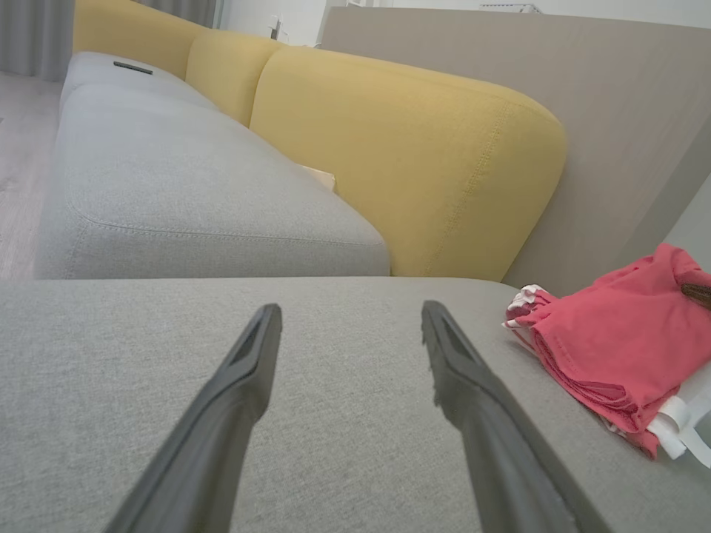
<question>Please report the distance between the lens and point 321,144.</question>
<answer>104.3 cm.</answer>
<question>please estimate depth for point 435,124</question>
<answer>72.6 cm.</answer>
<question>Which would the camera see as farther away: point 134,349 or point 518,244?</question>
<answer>Point 518,244.</answer>
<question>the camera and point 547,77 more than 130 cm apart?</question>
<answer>Nope.</answer>
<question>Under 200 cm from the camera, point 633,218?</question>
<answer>Yep.</answer>
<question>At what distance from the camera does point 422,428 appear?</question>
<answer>23.1 cm.</answer>
